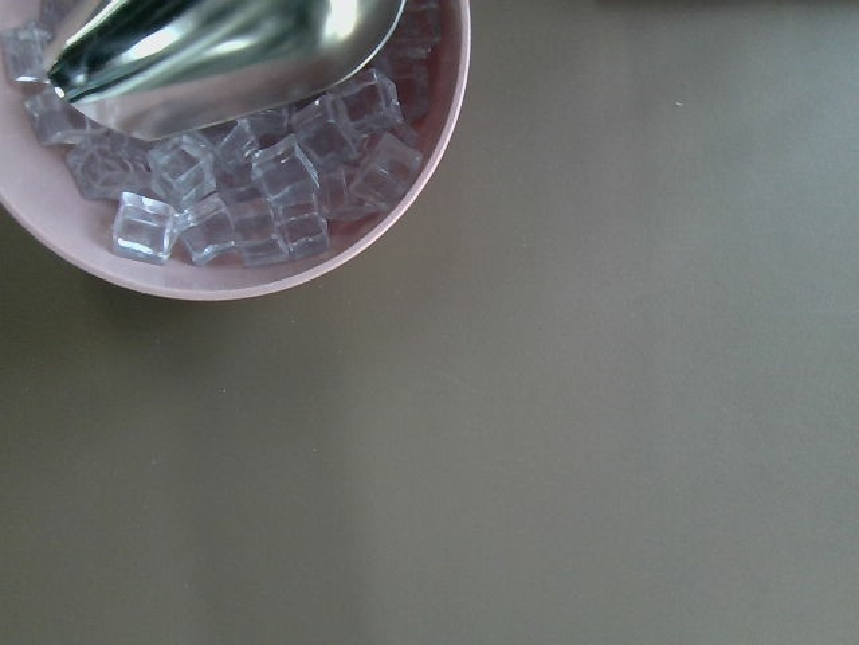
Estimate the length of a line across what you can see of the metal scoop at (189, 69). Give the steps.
Actual size ~ 12.3 cm
Edge pixels: (48, 69), (356, 69)
Size in pixels = 356 - 48 = 308 px
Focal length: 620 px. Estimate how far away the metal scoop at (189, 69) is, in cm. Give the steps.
Distance from the camera = focal length * actual size / size in pixels = 620 * 12.3 / 308 = 24.8 cm
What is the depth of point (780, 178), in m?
0.333
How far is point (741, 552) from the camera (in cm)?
34.0
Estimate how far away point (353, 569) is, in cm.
33.8
